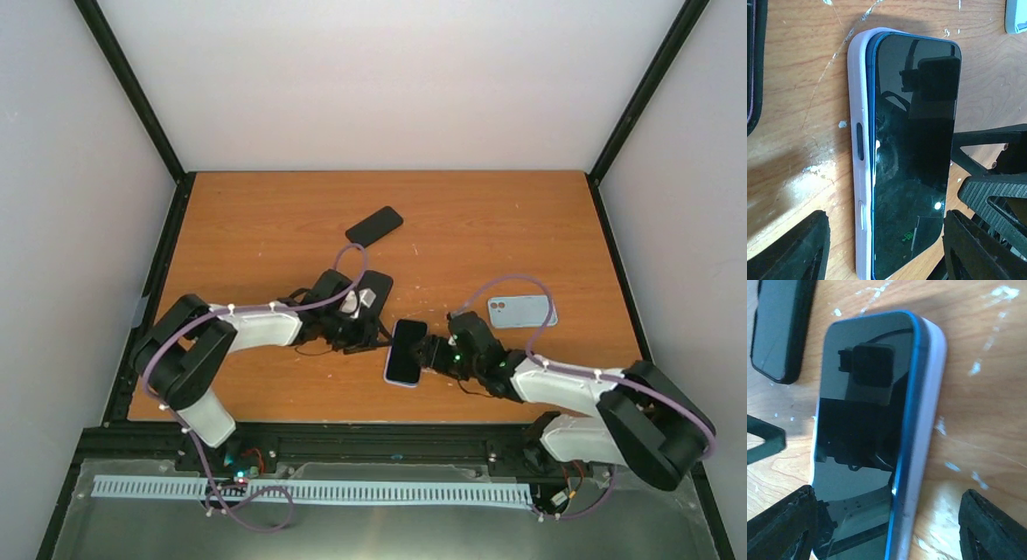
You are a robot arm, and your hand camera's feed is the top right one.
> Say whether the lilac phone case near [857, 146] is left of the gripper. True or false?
True.
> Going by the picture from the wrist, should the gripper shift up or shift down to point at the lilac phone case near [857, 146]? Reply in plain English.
Up.
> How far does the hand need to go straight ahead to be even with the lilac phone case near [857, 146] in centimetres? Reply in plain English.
Approximately 3.0 cm.
